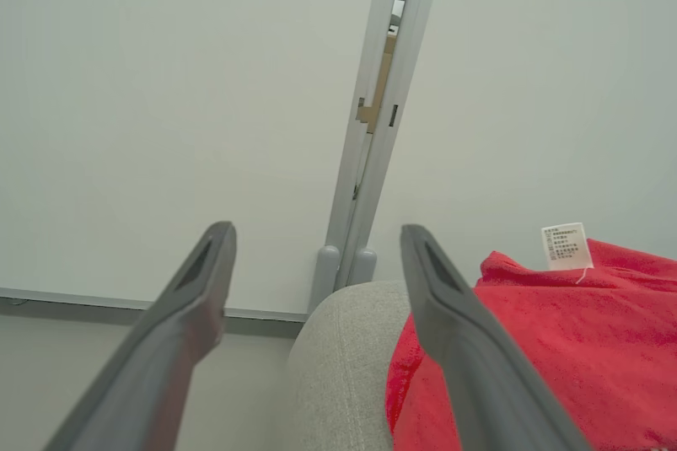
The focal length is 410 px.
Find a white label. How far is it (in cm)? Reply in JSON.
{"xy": [564, 246], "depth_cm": 26.3}
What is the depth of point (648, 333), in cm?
21.5
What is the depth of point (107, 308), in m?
0.847
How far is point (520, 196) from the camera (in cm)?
72.4
